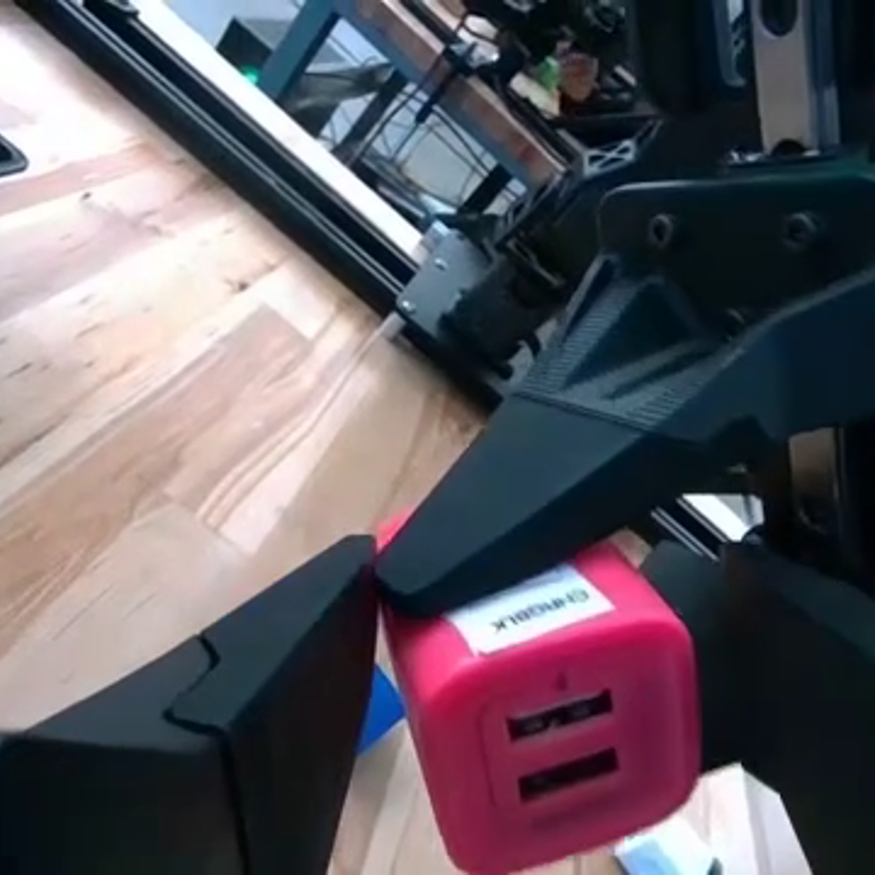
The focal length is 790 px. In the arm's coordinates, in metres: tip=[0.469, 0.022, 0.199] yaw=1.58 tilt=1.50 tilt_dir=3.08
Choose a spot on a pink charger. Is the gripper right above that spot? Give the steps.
Pink charger: pixel (540, 706)
Going straight down, the gripper lands at: (546, 581)
Gap right in the image ≈ -0.003 m
Gap up in the image ≈ -0.026 m
Image right, in the arm's axes = (cos(yaw), sin(yaw)) = (cos(1.58), sin(1.58)) = (-0.009, 1.000)
Image up, in the arm's axes = (-sin(yaw), cos(yaw)) = (-1.000, -0.009)
Move = gap right × image right + gap up × image up = -0.003 × (-0.009, 1.000) + (-0.026) × (-1.000, -0.009) = (0.026, -0.003) m
Goal = tip + move = (0.469, 0.022) + (0.026, -0.003) = (0.495, 0.019) m
Distance to move = √(0.026² + (-0.003)²) = 0.026 m
Lined up (within 0.02 m)? 0.026 ≥ 0.02, so no
